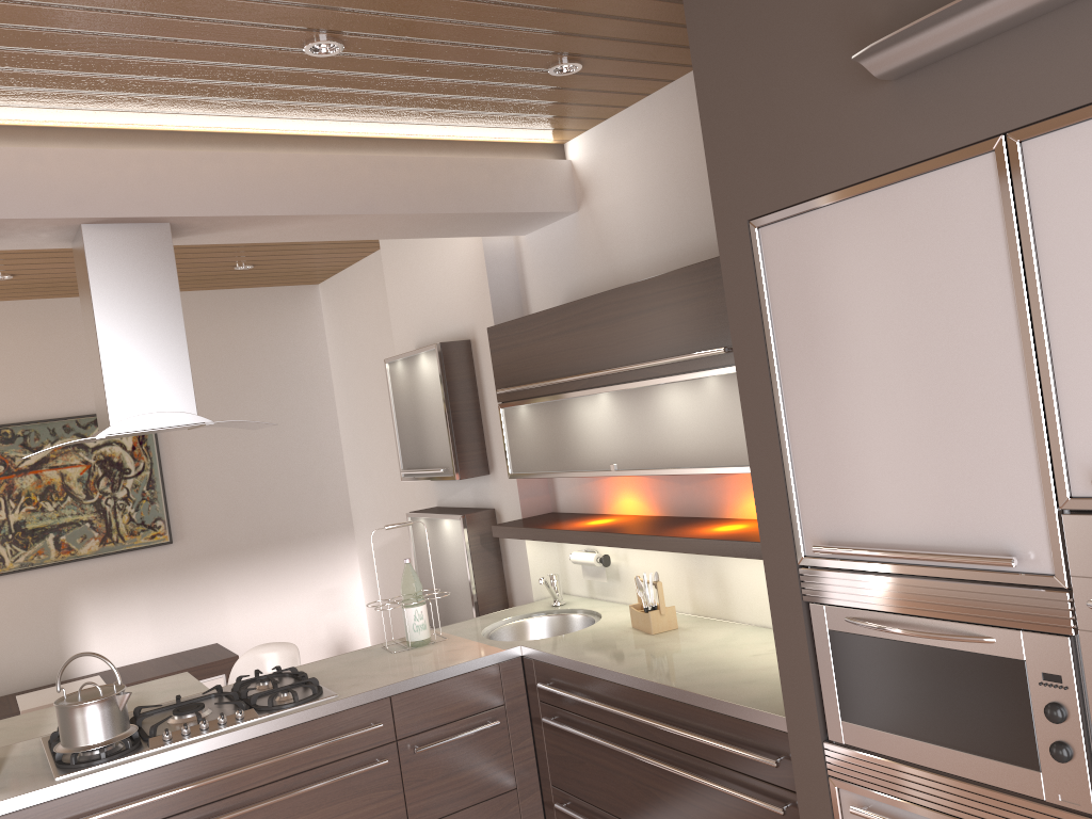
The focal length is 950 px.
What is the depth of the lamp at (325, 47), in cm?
241.1
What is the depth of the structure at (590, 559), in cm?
373.4
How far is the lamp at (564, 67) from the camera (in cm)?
280.8
